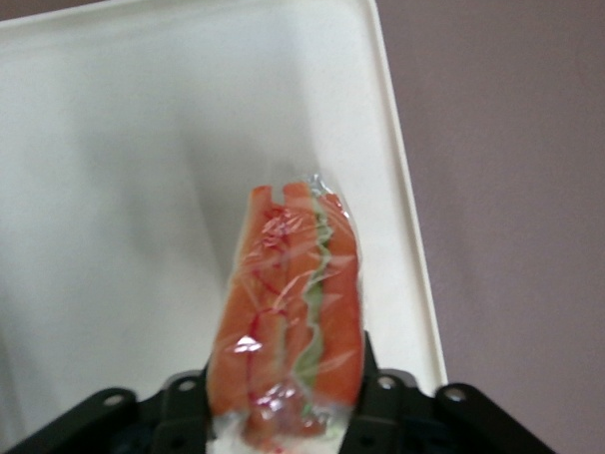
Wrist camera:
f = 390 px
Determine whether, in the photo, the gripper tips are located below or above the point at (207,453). above
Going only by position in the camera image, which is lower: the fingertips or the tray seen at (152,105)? the fingertips
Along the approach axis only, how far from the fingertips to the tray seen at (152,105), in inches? 3 inches
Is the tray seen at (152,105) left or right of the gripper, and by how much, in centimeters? 9 centimeters left
